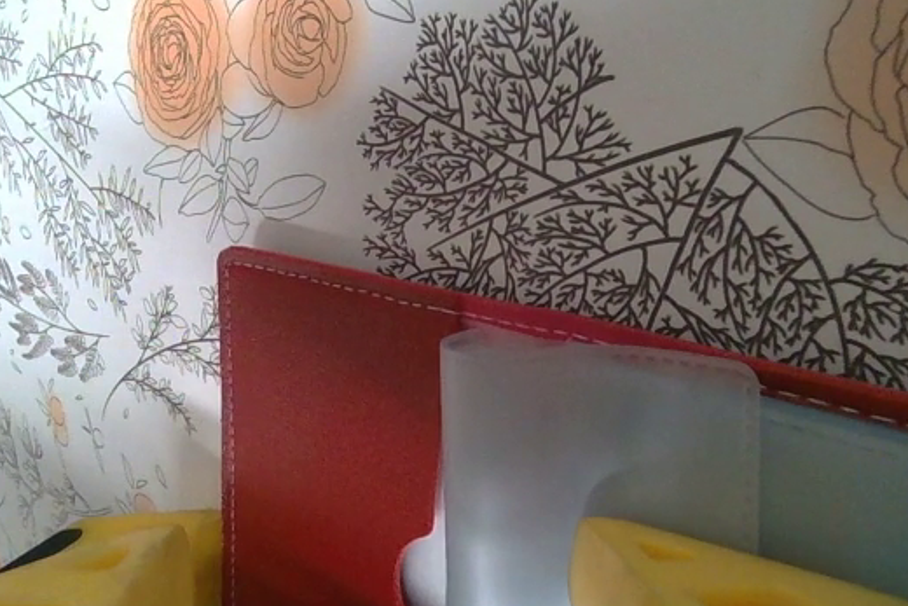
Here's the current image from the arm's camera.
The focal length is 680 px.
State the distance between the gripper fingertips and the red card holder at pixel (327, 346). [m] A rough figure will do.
About 0.04 meters
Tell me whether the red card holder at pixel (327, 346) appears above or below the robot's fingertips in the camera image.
Above
